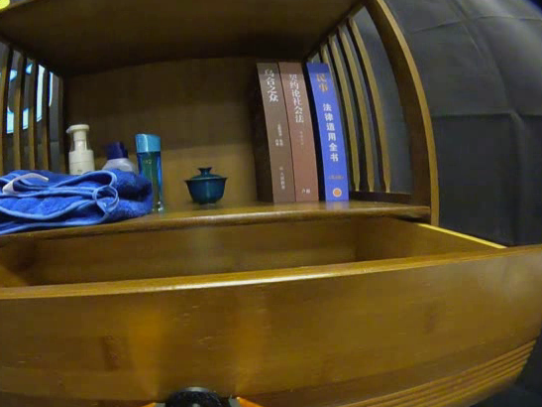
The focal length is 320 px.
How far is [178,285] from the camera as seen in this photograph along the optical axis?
4.49 inches

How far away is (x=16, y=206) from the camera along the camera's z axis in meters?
0.26

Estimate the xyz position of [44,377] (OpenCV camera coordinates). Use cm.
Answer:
(-9.8, 8.4, 9.6)

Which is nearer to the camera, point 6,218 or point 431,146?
point 6,218

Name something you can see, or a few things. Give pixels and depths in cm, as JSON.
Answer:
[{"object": "towel", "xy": [58, 200], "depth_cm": 27.6}, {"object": "countertop", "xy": [242, 213], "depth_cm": 29.8}]

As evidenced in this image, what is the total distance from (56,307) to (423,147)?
371 millimetres

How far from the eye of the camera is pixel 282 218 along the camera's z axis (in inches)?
11.96

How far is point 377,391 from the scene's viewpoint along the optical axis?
0.13 m

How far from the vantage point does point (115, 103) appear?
58.7 cm

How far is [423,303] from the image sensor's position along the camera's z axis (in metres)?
0.14

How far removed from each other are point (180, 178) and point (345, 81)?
1.222ft

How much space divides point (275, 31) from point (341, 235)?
43.2cm

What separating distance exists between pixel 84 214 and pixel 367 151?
39.5 centimetres

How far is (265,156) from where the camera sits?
1.709 ft

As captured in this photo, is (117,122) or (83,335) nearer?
(83,335)

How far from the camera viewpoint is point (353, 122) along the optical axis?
0.52 m

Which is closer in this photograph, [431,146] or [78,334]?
[78,334]

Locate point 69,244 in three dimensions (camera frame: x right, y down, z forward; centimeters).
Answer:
(-25.8, 5.2, 35.9)
